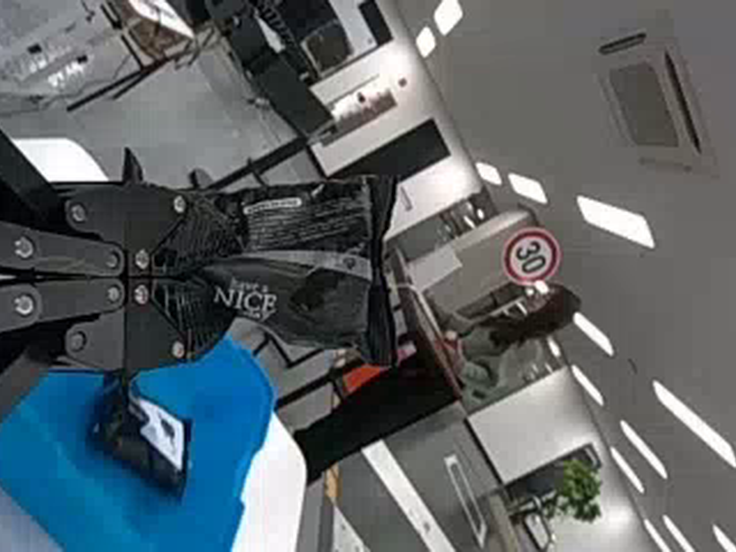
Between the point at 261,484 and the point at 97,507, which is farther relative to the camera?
the point at 261,484

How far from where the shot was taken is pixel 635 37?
280.3cm

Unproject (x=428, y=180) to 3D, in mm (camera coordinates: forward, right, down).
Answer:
(8156, 1010, -1567)

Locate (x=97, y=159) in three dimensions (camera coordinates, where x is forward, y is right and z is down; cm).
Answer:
(231.7, -122.0, -52.7)

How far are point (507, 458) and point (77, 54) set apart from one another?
8866mm

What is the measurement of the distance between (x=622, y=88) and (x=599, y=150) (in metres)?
0.776

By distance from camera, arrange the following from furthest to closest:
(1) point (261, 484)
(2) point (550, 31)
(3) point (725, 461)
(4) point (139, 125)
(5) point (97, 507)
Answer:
(3) point (725, 461)
(2) point (550, 31)
(4) point (139, 125)
(1) point (261, 484)
(5) point (97, 507)

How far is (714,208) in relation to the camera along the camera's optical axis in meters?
2.874

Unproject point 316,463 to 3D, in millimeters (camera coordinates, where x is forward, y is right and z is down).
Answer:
(2098, -213, 784)

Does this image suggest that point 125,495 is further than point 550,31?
No

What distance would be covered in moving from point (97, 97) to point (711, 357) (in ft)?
14.965

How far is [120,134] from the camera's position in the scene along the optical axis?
2652 millimetres

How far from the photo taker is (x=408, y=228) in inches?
335.15

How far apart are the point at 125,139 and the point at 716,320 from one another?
4.027m

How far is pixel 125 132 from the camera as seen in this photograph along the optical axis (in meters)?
2.720

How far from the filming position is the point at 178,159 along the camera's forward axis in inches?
126.09

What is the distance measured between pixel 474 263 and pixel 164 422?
6258 millimetres

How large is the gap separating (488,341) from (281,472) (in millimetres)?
1827

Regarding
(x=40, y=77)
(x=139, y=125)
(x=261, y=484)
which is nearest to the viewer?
(x=261, y=484)

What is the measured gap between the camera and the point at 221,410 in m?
0.634

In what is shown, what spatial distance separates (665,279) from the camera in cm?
388.6

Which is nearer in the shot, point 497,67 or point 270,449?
point 270,449

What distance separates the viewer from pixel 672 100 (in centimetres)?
272.7
